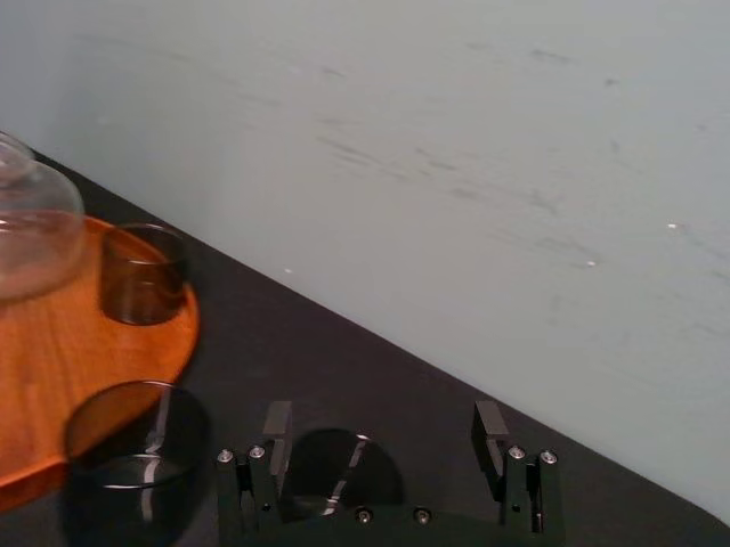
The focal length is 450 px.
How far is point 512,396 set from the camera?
1.419ft

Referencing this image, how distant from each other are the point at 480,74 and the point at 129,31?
1.264 ft

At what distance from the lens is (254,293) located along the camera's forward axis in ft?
1.487

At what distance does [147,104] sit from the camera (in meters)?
0.503

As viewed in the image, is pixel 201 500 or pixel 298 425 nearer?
pixel 201 500

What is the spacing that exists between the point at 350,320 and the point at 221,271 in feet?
0.473

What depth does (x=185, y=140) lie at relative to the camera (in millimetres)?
497

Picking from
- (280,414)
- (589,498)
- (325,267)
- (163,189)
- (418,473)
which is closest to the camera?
(280,414)

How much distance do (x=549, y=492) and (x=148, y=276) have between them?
0.302 m

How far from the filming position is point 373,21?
1.259ft

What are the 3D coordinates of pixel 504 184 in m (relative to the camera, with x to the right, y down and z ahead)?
(0.117, -0.082, 0.382)

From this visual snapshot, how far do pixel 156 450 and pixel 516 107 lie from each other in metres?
0.354

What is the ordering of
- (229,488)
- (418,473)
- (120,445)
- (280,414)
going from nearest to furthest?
(229,488), (280,414), (120,445), (418,473)

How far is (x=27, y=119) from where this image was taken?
58.5 centimetres

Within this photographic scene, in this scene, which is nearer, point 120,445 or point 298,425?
point 120,445

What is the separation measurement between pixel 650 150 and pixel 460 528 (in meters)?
0.330

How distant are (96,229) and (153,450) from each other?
0.905ft

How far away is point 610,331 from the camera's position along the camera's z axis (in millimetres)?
382

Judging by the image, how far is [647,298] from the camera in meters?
0.365

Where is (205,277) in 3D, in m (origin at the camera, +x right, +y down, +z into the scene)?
(-0.163, -0.003, 0.452)

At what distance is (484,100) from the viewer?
14.51 inches

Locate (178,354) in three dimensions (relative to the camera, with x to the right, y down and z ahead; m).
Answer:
(-0.143, 0.056, 0.338)

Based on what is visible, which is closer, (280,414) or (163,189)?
(280,414)
